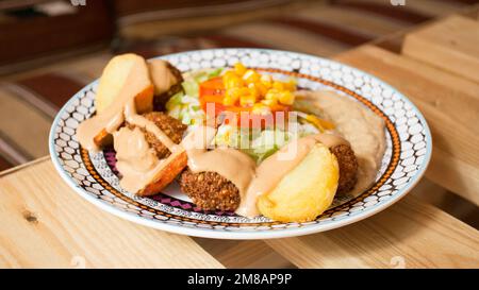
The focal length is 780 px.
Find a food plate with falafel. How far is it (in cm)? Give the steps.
Location: (238, 141)
Opposite edges: (50, 138), (430, 148)
Span in pixels = sqrt((430 - 50)^2 + (148 - 138)^2) = 380 px
Physical span ≈ 27.2 cm
Distance = focal length * physical span / span in pixels = 780 * 27.2 / 380 = 55.8 cm
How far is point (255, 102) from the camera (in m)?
0.579
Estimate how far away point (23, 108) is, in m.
0.763
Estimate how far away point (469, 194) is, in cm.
57.3
